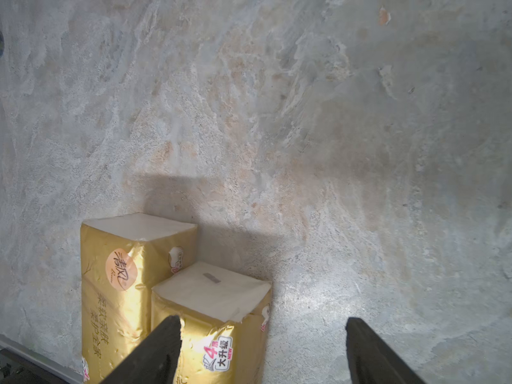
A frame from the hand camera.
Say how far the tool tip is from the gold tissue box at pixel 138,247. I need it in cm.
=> 12.2 cm
